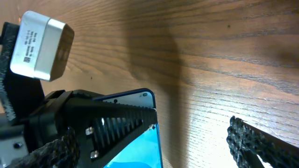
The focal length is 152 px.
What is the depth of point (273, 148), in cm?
6.4
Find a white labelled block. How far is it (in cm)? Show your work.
Location: (42, 47)
Opposite edges: (34, 77), (50, 18)
Span in pixels = √((50 − 34)² + (77 − 18)²) = 61 px
Physical span ≈ 4.2 cm
Depth = focal length × physical span / span in pixels = 152 × 4.2 / 61 = 10.5 cm
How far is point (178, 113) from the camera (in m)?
0.191
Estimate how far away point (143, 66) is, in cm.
21.9
